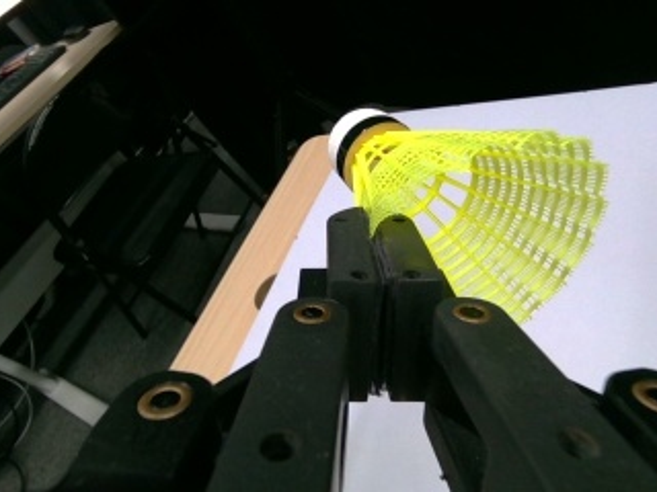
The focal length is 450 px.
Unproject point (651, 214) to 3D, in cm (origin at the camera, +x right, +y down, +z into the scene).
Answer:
(23.9, -2.4, 32.3)

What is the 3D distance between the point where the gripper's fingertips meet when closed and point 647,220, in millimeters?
307

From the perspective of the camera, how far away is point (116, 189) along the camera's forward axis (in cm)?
132.5

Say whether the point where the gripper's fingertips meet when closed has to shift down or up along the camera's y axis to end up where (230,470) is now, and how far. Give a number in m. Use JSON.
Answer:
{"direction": "down", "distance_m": 0.022}

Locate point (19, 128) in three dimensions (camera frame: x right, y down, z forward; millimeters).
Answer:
(-655, -251, 951)

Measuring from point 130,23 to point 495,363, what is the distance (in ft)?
4.231

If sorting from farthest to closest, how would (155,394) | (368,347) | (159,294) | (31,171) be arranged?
1. (159,294)
2. (31,171)
3. (368,347)
4. (155,394)

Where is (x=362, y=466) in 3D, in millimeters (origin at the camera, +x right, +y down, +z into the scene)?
(23, 152, 305)

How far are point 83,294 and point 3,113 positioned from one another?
3.090 feet

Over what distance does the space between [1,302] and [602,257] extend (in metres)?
1.678

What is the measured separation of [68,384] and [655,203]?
168.9 centimetres

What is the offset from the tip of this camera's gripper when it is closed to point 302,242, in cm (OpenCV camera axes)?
(-3.9, -0.5, 35.9)

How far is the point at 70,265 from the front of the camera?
3.953 ft

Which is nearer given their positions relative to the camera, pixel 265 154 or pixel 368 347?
pixel 368 347

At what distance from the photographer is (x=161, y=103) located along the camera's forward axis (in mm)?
1217

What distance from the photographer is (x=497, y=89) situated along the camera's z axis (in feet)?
3.652

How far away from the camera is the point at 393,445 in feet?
0.997

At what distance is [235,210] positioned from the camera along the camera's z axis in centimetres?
172.3

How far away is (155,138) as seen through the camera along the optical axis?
4.844ft

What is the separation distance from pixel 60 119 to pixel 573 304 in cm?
93.0

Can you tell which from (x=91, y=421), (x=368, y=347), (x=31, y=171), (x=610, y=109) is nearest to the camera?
(x=368, y=347)

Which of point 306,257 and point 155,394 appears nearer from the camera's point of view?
point 155,394

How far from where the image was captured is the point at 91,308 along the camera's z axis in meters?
1.764

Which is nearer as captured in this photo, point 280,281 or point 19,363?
point 280,281

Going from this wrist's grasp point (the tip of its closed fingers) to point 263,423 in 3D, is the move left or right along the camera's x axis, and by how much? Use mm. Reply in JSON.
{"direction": "left", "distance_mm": 20}

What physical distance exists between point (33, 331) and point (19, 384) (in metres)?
0.212

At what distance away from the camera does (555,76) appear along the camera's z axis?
3.305 feet
